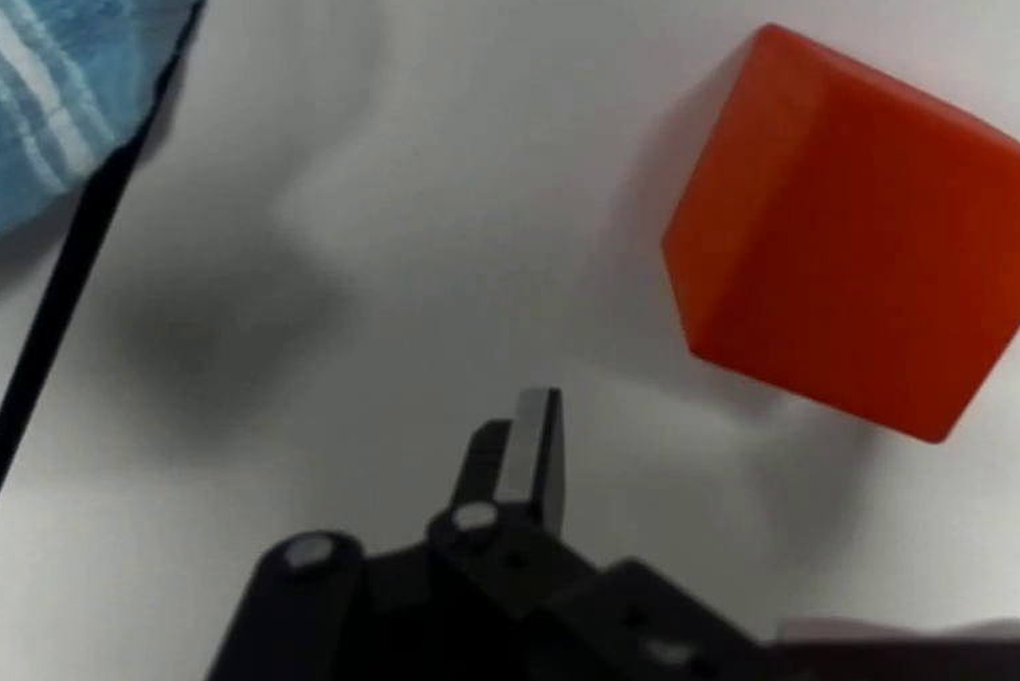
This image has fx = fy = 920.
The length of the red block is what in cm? 7.4
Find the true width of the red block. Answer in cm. 5.1
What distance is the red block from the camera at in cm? 14.0
